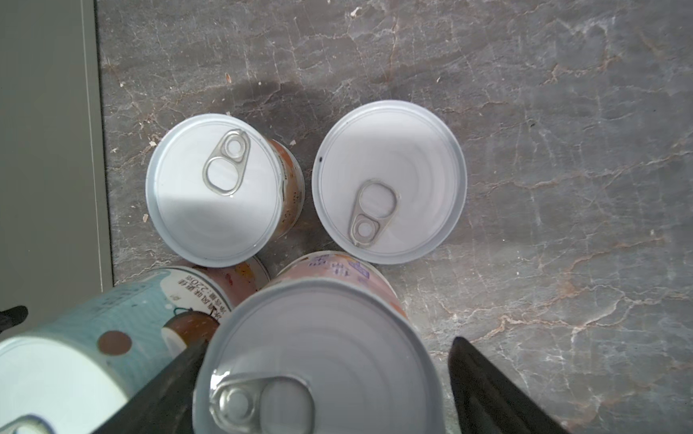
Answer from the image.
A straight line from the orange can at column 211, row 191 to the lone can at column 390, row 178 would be 3.7 in long.
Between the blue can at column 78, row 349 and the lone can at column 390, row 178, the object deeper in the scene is the lone can.
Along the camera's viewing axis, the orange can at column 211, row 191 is 5.4 in out.
